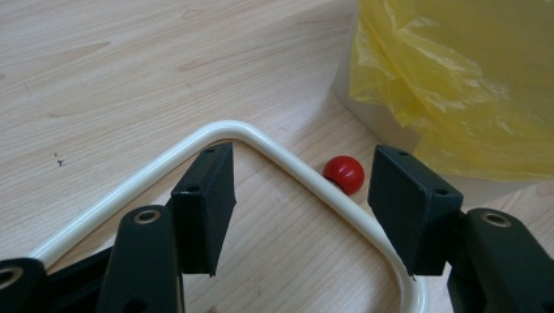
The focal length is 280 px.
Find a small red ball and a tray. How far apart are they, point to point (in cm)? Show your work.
Small red ball: at (344, 174), depth ~ 16.4 cm
Tray: at (229, 129), depth ~ 17.7 cm
Gap in the image plane ~ 7.4 cm
Depth gap = 17.7 - 16.4 = 1.3 cm
Straight-line distance = sqrt(gap in the image plane**2 + depth gap**2) = sqrt(7.4**2 + 1.3**2) = 7.5 cm
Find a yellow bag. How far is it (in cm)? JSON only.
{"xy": [457, 78], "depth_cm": 12.3}
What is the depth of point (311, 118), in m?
0.207
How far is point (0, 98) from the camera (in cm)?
18.9
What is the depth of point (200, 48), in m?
0.230
